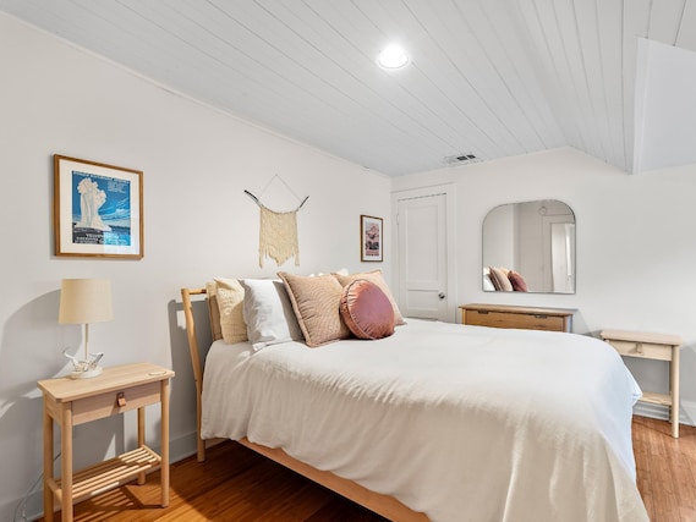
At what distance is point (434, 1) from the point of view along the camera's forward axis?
153 centimetres

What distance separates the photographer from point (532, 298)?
3.57m

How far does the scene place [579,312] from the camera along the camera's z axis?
332 cm

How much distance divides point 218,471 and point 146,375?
82 centimetres

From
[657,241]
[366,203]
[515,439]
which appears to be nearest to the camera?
[515,439]

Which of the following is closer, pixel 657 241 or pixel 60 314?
pixel 60 314

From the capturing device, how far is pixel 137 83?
2186 mm

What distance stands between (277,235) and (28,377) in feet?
5.76

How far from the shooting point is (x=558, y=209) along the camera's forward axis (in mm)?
3433

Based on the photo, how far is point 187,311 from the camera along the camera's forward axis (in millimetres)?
2271

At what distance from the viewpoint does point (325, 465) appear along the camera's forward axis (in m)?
1.67

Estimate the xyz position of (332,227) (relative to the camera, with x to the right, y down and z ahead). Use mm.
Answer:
(-155, -322, 3608)

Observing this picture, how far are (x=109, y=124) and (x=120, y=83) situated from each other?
0.25m

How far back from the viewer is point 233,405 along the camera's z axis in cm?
208

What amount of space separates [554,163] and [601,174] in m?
0.39

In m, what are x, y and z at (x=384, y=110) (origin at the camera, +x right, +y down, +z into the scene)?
(0.26, -1.07, 2.63)

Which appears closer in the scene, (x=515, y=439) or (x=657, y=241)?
(x=515, y=439)

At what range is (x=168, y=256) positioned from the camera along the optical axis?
2328mm

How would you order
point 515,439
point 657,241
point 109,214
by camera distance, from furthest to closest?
point 657,241, point 109,214, point 515,439

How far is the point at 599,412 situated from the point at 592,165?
277 centimetres

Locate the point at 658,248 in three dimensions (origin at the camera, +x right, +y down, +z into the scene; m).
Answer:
(2.52, -0.10, 2.98)

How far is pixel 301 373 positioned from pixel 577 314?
2.76 metres

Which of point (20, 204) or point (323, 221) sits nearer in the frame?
point (20, 204)
